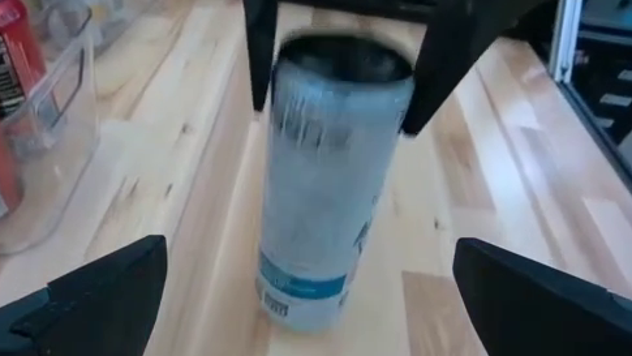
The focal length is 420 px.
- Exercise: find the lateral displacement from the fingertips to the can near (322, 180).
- right by 0.4 in
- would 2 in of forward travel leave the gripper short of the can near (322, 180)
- yep
